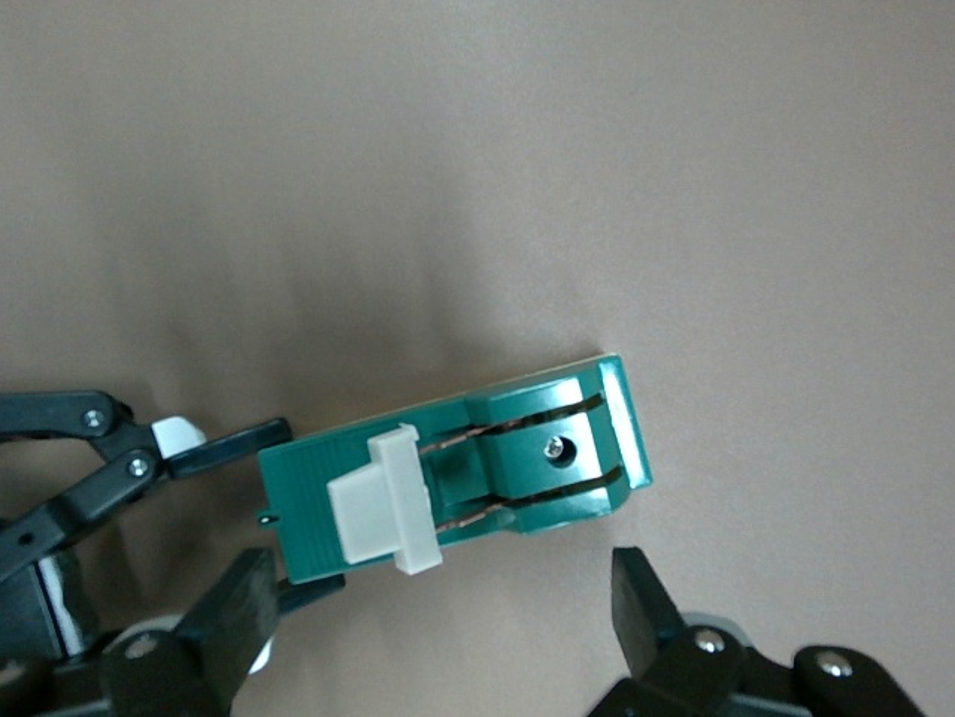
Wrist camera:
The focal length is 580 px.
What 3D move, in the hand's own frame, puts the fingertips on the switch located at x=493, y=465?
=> Right: 1.4cm; up: 2.8cm; forward: 0.8cm
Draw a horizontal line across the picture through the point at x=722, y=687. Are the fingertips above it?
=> Yes
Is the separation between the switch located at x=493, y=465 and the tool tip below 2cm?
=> No
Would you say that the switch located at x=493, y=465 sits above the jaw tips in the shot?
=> Yes
